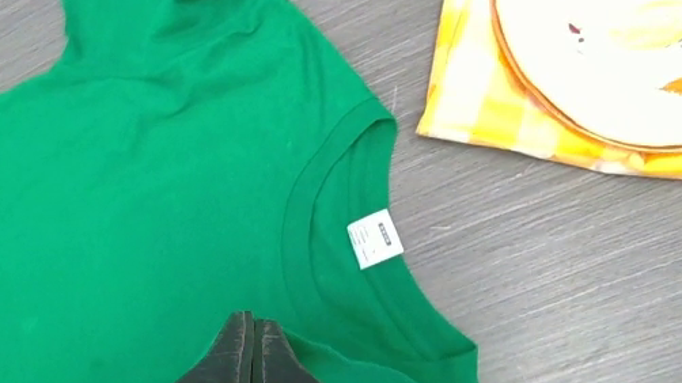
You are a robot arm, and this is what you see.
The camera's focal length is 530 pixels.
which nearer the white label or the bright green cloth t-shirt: white label
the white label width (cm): 2.9
